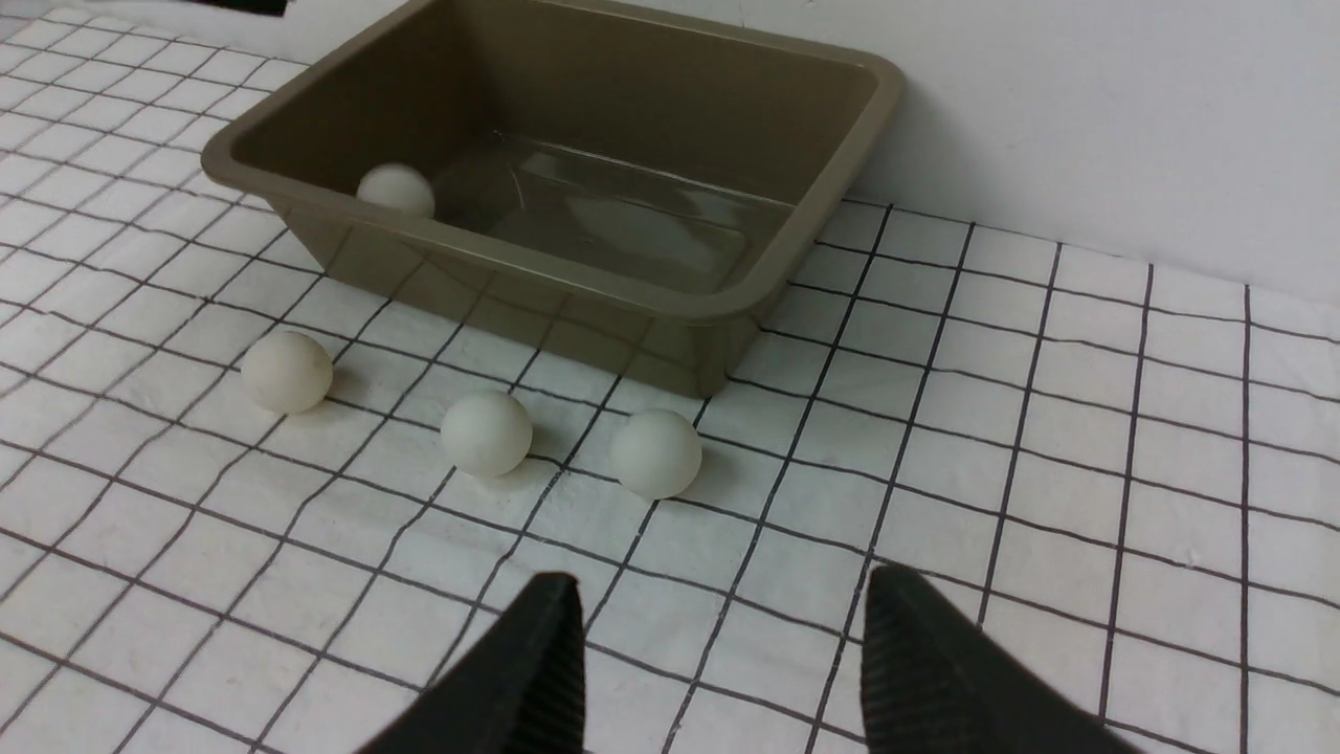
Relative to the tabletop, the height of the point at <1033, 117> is 34 millimetres.
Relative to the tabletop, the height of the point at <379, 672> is 0 millimetres.
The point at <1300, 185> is 23 millimetres above the tabletop.
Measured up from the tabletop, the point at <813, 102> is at 37 millimetres.
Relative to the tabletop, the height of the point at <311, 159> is 33 millimetres.
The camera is 333 millimetres above the tabletop.
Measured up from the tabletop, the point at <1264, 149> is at 37 millimetres.
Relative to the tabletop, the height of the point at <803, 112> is 31 millimetres.
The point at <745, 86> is 37 millimetres above the tabletop.
